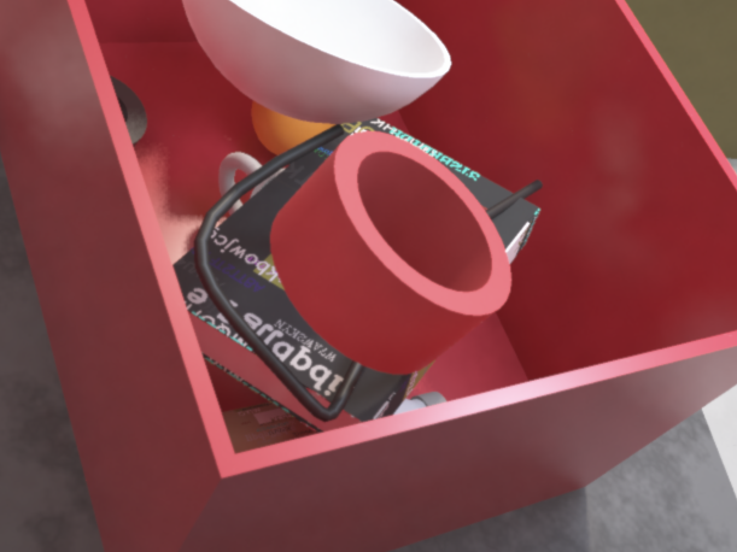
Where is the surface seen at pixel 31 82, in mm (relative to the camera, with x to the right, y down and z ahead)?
(-165, -95, 459)

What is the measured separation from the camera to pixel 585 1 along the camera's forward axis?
1.738 ft

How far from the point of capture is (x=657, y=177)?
49.9cm

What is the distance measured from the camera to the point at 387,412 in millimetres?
436

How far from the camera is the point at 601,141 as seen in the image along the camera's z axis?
1.750 feet

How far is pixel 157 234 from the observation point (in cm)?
32.4

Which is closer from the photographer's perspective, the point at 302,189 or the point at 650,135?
the point at 302,189

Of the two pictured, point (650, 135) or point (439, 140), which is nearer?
point (650, 135)

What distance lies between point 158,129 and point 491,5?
237 millimetres

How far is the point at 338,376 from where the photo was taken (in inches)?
16.79

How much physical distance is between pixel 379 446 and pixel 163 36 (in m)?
0.447

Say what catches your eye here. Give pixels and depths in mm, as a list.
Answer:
- bowl (311,16): 517 mm

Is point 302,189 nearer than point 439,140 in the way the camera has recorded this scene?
Yes

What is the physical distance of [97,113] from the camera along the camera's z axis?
354 mm

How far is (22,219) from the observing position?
1.794 feet

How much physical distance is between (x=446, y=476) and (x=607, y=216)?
20.8 centimetres

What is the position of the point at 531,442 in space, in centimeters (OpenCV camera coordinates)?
(7.3, 7.5, 41.2)

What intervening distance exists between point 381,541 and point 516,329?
19.8 centimetres
